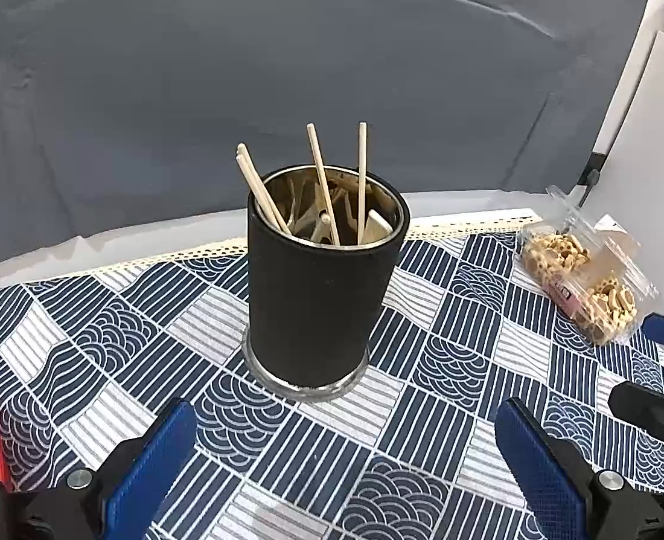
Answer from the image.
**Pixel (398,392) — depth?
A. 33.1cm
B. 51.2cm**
A

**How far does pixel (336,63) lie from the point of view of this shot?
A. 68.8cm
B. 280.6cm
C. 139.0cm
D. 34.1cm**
D

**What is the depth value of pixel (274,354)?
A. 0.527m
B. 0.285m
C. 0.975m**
B

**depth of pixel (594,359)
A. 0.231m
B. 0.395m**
B

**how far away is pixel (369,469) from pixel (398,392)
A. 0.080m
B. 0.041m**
A

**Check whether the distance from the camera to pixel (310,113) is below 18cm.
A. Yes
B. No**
B

